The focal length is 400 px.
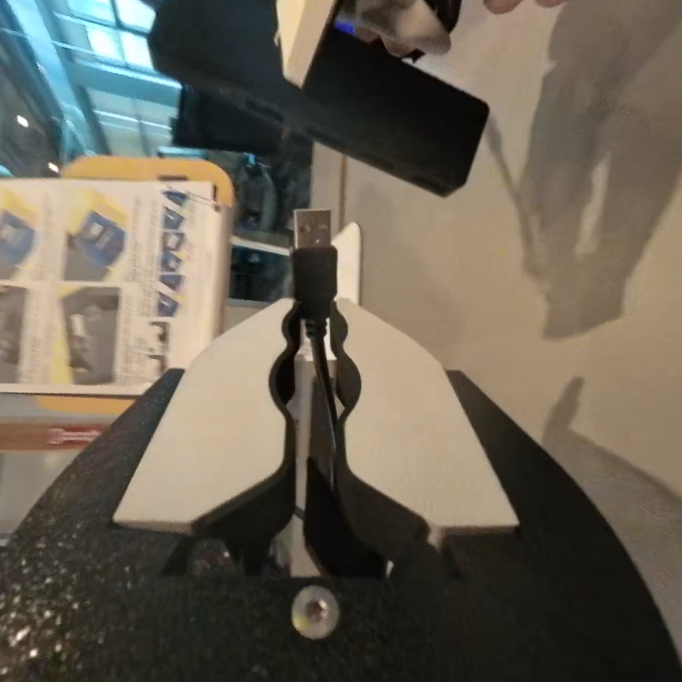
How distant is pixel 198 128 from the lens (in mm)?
1179

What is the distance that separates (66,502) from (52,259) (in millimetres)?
557

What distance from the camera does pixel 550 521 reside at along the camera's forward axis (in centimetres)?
6.8

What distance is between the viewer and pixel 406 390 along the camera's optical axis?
0.301 ft

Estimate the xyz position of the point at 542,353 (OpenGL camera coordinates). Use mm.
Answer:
(108, -6, -228)

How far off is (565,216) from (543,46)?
10.8cm

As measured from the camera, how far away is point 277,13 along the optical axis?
0.376ft

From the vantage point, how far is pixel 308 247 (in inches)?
5.09

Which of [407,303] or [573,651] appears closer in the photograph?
[573,651]

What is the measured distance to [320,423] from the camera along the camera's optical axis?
0.559 metres

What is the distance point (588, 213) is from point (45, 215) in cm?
59.6

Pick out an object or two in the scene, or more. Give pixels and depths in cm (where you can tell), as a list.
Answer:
- black USB cable [319,351]
- printed white cardboard box [39,283]: 48.7 cm
- black hub [382,112]: 12.8 cm

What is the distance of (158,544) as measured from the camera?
0.060 metres

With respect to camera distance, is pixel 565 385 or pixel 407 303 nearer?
pixel 565 385

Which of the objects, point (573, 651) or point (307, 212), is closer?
point (573, 651)

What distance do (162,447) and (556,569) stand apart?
2.63 inches

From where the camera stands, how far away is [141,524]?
0.062 metres

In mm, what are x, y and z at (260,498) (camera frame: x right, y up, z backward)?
(-14, -26, -68)
